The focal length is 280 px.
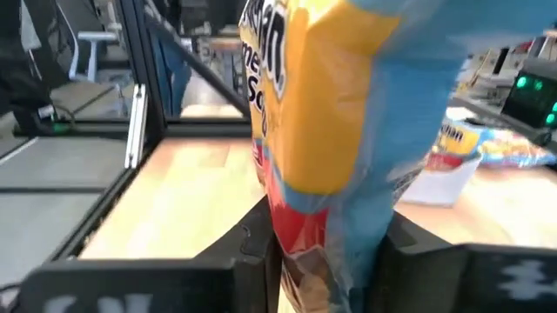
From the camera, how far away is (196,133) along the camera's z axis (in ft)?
1.862

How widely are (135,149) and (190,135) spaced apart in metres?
0.116

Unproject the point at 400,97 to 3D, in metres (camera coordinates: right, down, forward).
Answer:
(0.022, -0.010, 0.050)

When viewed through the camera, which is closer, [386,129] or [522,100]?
[386,129]

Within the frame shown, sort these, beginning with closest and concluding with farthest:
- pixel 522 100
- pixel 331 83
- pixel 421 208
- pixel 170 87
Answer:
pixel 331 83, pixel 421 208, pixel 170 87, pixel 522 100

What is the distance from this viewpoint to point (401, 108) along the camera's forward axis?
0.051m

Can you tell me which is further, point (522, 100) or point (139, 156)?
point (522, 100)

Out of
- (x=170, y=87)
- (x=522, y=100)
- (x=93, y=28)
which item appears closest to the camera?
(x=170, y=87)

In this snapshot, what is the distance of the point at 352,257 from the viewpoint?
0.070 meters

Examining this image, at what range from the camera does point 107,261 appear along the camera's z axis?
0.116 ft

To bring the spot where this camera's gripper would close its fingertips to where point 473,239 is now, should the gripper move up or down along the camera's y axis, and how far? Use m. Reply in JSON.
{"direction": "down", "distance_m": 0.084}

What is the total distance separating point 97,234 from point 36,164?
0.236 m

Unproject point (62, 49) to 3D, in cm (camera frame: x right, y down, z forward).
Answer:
(-184.3, -91.3, 240.0)

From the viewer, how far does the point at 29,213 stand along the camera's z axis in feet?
1.189

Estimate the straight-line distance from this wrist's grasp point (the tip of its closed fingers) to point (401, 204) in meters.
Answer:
0.342

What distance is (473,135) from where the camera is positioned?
1.226 feet

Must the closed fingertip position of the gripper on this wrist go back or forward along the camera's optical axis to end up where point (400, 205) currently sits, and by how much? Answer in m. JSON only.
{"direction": "forward", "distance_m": 0.292}

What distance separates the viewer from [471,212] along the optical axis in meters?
0.391

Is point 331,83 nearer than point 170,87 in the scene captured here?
Yes

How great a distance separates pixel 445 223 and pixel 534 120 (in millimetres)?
3512

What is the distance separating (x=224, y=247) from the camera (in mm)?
62

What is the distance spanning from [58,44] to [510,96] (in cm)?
446.2

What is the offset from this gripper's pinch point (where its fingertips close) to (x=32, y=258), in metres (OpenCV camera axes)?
(-0.271, 0.090, 0.190)

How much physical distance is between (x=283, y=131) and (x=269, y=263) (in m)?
0.029

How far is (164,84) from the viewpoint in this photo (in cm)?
54.0

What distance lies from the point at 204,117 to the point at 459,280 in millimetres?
591

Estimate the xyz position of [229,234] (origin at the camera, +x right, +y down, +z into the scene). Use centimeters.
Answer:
(-1.2, 1.9, 6.9)
